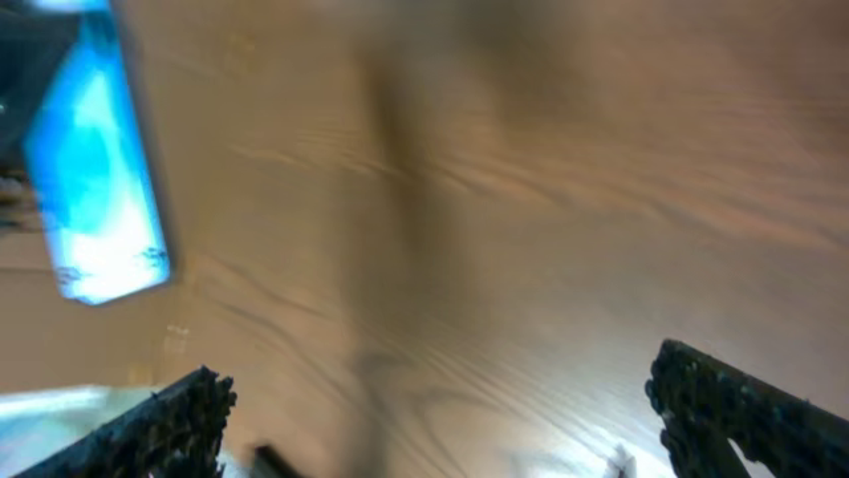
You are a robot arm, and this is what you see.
Only counting the approach direction, the phone is forward of the fingertip plane by 11.2 cm.
In this camera frame, the fingers aim at the phone once they move up.
The horizontal offset in the image from the tool tip to the phone is 14.7 cm left.
